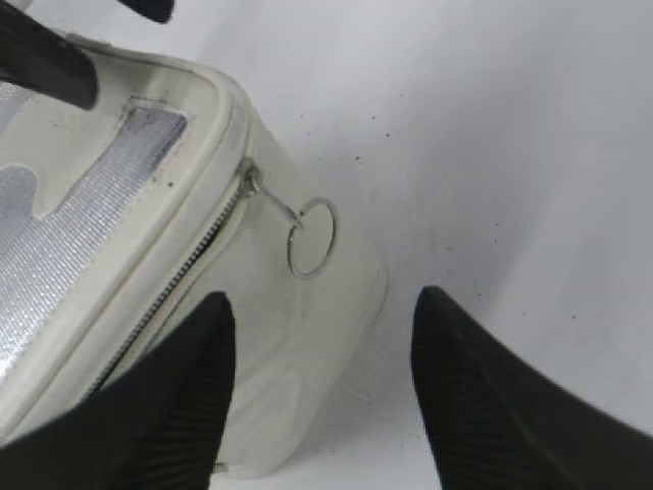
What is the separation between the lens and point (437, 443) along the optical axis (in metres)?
0.104

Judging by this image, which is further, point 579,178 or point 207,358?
point 579,178

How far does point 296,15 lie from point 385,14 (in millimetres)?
61

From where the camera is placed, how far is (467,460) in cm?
8.4

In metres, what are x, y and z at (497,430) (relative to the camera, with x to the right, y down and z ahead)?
(0.023, 0.028, 0.070)

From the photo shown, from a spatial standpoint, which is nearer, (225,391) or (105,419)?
(105,419)

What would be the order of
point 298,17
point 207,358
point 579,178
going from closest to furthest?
point 207,358, point 579,178, point 298,17

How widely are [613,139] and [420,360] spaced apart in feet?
0.507

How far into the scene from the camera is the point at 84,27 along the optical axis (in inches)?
16.26

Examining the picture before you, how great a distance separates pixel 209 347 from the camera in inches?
3.86

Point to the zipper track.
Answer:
(184,275)

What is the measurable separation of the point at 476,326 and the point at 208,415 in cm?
5.6

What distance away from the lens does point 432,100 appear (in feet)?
0.841

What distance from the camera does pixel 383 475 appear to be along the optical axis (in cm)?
20.0

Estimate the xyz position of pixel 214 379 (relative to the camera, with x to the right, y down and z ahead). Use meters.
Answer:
(-0.023, 0.031, 0.103)

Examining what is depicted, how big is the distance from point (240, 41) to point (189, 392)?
0.287 m

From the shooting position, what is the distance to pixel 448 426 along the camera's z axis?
0.311 ft

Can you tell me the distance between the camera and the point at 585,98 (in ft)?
0.730
